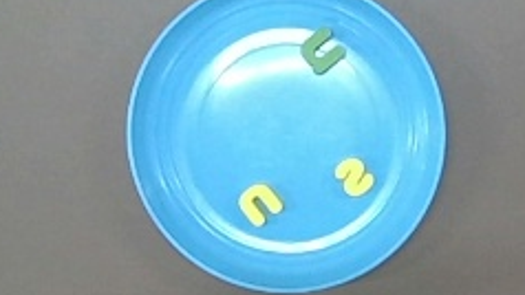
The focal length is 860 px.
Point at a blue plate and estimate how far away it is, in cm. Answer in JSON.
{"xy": [287, 128], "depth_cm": 54.6}
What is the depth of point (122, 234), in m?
0.561
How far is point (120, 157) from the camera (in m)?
0.555
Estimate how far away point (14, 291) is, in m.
0.567
